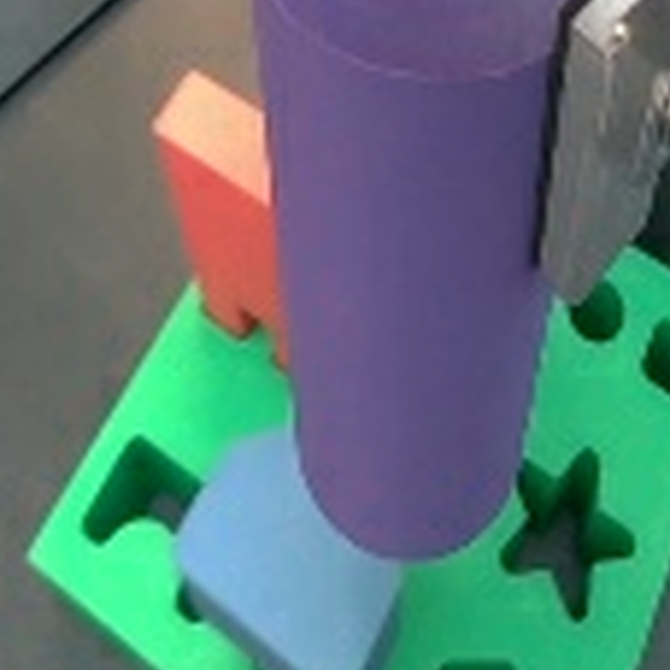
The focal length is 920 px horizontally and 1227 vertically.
Which one is closer to the lens, the point at <520, 261> or the point at <255, 408>, in this image? Tell me briefly.
the point at <520, 261>
When you look at this picture and think about how far things are from the camera, which would you say is nearer, the point at <390, 255> or the point at <637, 502>? Answer in a sentence.
Pretty sure it's the point at <390, 255>.
Is the point at <173, 625> nearer the camera than the point at <38, 496>, or is it the reverse? Answer in a sentence.
It's the point at <173, 625>.
Find the depth of the point at <614, 290>. Answer in a sentence.
The point at <614, 290> sits about 16.5 inches away.
How far are the point at <173, 625> and the point at <614, 290> from each other? Tell me briefly.
Close to 8.8 inches.
